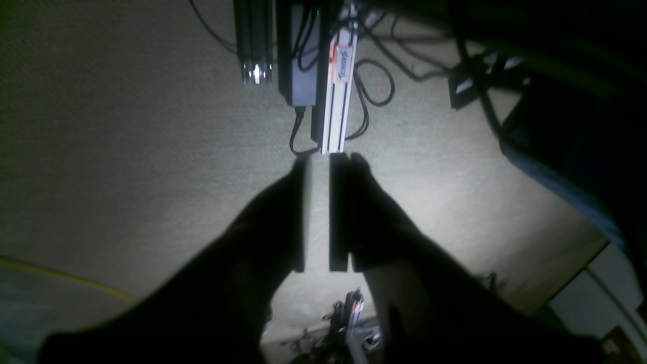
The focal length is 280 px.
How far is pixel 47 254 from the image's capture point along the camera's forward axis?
71.4 cm

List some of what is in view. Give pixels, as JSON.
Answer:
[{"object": "aluminium rail", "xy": [338, 92]}]

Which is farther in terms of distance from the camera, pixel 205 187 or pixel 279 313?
pixel 279 313

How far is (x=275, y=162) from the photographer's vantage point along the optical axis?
2.416ft

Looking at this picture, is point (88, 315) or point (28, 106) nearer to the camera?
point (28, 106)

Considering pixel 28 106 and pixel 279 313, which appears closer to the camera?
pixel 28 106

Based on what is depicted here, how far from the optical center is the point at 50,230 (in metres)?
0.677

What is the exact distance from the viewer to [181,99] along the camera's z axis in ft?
1.916

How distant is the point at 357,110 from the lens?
2.407 feet

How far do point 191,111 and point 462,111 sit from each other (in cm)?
74.9

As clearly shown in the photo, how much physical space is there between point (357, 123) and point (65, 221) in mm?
783

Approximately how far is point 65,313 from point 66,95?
0.743m

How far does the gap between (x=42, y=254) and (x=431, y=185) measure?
1170mm

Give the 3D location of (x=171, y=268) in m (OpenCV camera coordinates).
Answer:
(-0.495, 0.262, 0.859)

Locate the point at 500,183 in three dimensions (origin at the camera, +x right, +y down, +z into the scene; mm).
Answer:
(680, -5, 1087)

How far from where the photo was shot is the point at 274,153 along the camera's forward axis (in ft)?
2.366

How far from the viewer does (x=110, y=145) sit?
0.600 metres

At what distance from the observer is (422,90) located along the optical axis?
29.64 inches
